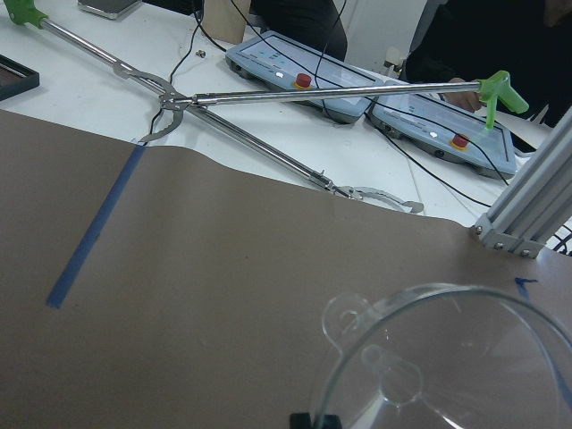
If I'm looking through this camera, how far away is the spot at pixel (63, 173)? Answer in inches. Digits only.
14.2
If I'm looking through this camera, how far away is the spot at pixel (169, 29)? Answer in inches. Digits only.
34.6
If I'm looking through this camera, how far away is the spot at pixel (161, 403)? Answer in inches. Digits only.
9.7
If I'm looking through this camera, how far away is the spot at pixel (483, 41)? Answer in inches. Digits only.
38.8
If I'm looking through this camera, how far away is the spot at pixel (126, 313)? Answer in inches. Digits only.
11.1
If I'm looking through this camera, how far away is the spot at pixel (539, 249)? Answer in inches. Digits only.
17.9
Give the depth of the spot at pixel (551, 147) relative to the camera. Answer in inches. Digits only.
15.3
